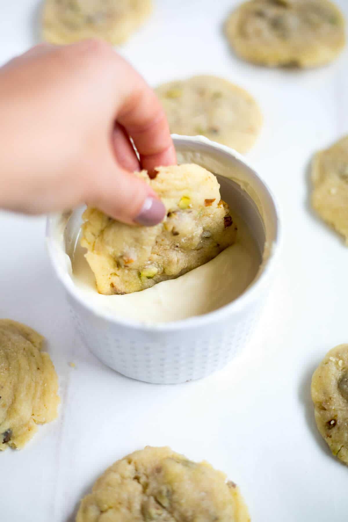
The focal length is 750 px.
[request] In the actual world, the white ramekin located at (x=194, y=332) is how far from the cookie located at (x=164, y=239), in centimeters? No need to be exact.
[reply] The distance is about 4 centimeters.
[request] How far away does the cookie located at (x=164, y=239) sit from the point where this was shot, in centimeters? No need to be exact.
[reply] I'd say 29 centimeters.
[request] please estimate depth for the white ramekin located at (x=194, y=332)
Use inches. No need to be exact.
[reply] That's 11 inches.
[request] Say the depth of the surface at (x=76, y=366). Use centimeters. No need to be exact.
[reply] It's about 33 centimeters away.
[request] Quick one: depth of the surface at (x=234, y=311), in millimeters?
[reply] 273 millimeters or so.
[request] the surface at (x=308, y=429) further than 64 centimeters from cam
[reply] no
